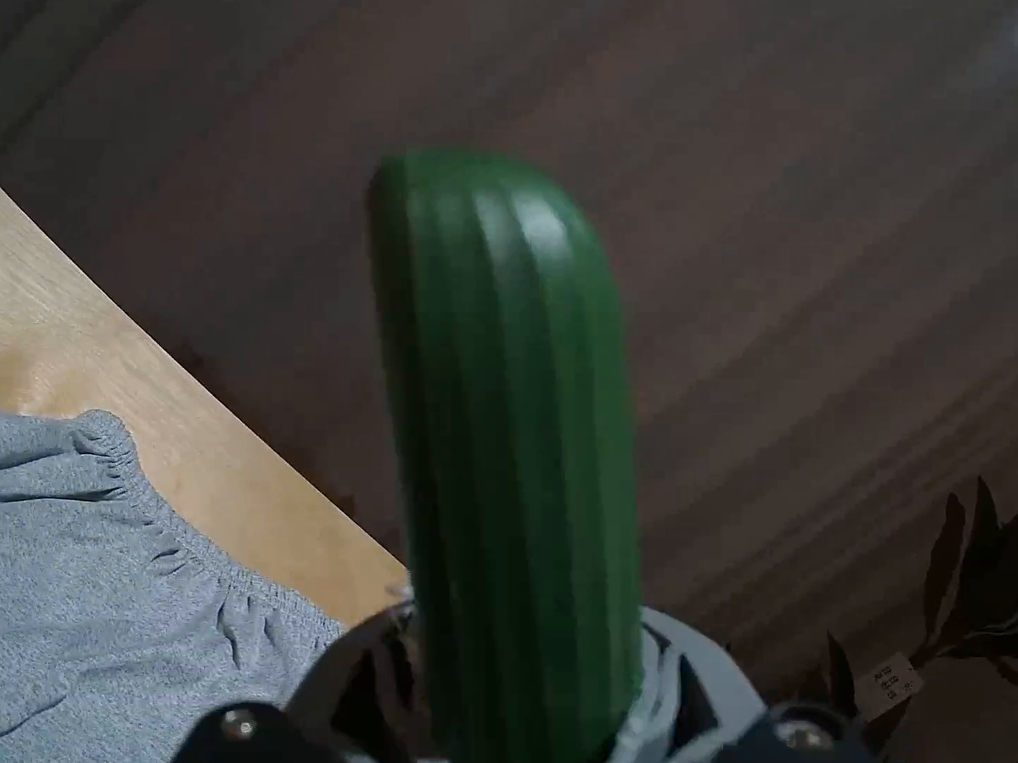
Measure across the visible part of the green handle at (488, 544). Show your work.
Actual size ≈ 2.7 cm
Edges: (408, 554), (636, 526)
Size in the image = √((636 - 408)² + (554 - 526)²) = 230 px
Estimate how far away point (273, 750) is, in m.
0.075
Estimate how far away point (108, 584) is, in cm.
28.0
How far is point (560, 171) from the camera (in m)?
1.053
